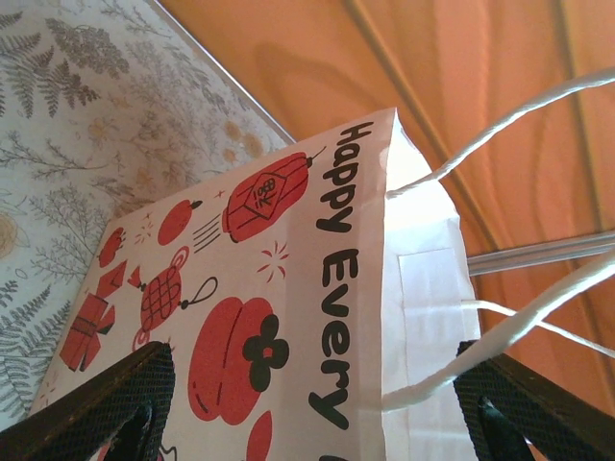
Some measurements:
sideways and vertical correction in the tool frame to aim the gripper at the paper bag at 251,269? 29 millimetres left / 24 millimetres down.
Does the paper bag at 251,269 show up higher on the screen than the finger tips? Yes.
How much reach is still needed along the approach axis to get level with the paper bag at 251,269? ~79 millimetres.
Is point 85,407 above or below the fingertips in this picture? Below.
